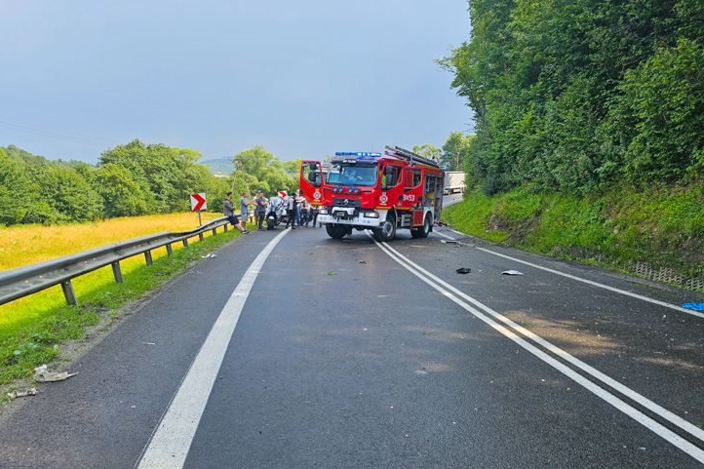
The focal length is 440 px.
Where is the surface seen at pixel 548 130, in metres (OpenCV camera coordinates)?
(7.56, -4.01, 16.30)

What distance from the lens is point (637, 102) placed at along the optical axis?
1097 cm

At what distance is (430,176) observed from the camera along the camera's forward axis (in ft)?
61.9

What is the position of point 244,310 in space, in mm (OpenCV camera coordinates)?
(-1485, 1050, 6169)

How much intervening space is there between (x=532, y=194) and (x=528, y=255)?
230 inches

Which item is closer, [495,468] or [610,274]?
[495,468]

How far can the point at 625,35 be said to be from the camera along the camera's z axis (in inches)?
505

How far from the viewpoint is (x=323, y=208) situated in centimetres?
1679

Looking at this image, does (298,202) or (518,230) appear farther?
(298,202)

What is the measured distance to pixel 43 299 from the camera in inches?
291

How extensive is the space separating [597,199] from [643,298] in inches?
269

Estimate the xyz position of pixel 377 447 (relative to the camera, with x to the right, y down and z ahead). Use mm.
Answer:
(171, 1357, 2831)

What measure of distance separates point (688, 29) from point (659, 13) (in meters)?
2.02

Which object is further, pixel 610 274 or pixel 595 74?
pixel 595 74

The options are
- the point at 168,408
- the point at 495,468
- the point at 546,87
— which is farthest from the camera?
the point at 546,87

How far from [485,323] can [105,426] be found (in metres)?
4.15

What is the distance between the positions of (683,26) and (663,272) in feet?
22.8

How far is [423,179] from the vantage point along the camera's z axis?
17840mm

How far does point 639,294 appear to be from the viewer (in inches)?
271

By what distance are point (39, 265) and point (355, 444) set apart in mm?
4886

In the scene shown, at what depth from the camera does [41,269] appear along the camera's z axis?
5.59 metres

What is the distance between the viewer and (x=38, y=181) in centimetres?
6691

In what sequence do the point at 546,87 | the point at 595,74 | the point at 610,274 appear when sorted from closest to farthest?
the point at 610,274
the point at 595,74
the point at 546,87
